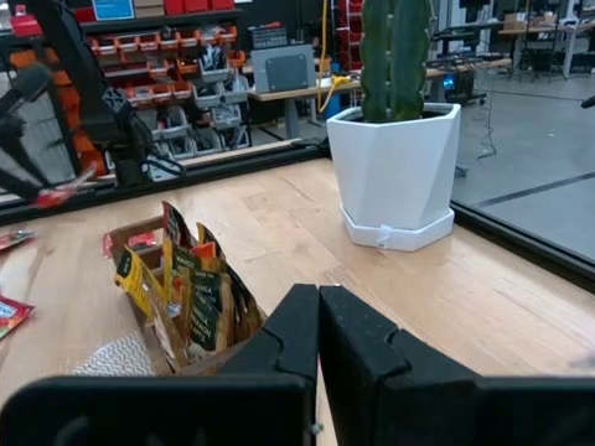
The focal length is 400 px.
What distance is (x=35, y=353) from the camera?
33.8 cm

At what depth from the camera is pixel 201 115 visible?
7.348 feet

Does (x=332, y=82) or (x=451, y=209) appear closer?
(x=451, y=209)

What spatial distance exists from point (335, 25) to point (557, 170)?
106.76 inches

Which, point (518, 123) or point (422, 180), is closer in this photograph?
point (422, 180)

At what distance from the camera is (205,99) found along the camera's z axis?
7.072 feet

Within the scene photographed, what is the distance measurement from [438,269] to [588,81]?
5.590m

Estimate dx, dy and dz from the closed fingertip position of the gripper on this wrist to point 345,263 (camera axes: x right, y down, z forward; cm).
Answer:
(4.6, 2.4, 33.0)

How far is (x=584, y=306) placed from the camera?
0.348 meters

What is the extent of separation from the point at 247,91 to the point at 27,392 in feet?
7.569

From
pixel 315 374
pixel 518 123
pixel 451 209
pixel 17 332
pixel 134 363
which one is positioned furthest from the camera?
pixel 518 123

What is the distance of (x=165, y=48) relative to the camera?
2.044m

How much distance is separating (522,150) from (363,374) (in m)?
3.961

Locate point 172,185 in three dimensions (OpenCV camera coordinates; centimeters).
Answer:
(-22.4, -6.8, 70.9)

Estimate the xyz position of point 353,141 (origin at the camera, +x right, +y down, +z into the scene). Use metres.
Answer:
(0.058, -0.084, 0.420)

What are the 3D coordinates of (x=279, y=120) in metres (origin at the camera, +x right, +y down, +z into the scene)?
(-0.156, -0.859, 3.380)

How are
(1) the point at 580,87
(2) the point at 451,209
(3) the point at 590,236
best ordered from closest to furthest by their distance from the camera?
(2) the point at 451,209 < (3) the point at 590,236 < (1) the point at 580,87

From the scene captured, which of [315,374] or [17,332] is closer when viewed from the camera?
[315,374]

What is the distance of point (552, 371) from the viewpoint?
288mm

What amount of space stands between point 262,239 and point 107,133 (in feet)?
1.047

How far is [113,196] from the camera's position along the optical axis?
0.678 meters

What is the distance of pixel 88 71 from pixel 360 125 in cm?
40.9

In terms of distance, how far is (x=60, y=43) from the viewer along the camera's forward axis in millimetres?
529

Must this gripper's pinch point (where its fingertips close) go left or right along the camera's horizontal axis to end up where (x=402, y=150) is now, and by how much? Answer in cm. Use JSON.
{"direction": "right", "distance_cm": 9.8}

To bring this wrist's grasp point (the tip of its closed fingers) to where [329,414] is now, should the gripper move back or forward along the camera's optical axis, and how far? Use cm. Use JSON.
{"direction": "forward", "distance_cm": 15.7}

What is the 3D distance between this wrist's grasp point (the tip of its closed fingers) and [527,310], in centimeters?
31.1

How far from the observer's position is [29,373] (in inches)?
12.47
